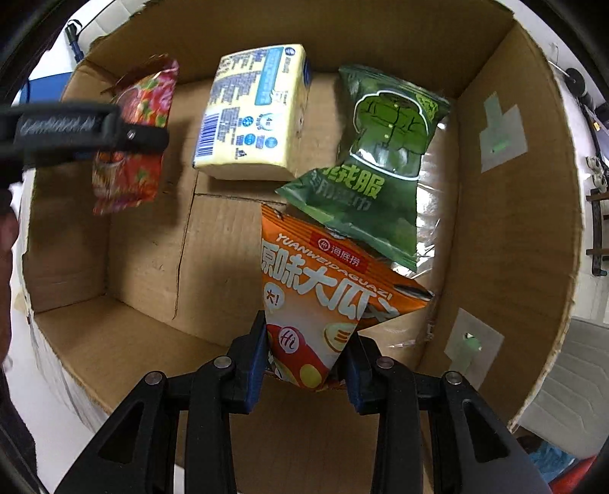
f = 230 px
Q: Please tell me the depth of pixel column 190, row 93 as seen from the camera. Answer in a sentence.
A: The photo places pixel column 190, row 93 at a depth of 0.159 m.
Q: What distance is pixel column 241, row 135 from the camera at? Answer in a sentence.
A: The range from the camera to pixel column 241, row 135 is 0.115 m.
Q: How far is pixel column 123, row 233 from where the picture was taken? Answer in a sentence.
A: By my estimate, pixel column 123, row 233 is 0.182 m from the camera.
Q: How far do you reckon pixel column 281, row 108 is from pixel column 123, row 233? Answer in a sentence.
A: The estimated distance from pixel column 123, row 233 to pixel column 281, row 108 is 0.192 m.
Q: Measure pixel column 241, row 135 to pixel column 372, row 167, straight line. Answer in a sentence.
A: distance from pixel column 241, row 135 to pixel column 372, row 167 is roughly 0.073 m
